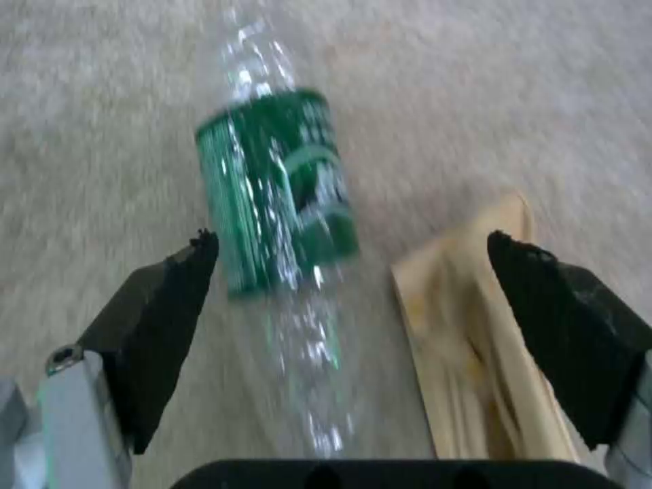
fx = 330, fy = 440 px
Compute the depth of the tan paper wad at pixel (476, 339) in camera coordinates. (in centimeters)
14.4 cm
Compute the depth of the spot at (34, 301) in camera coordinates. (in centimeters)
14.9 cm
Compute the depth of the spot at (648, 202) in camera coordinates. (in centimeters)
22.6 cm
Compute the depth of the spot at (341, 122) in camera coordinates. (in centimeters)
18.9 cm
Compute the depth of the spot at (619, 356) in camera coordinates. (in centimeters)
7.3 cm
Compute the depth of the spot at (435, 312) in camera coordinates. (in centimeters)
15.7 cm
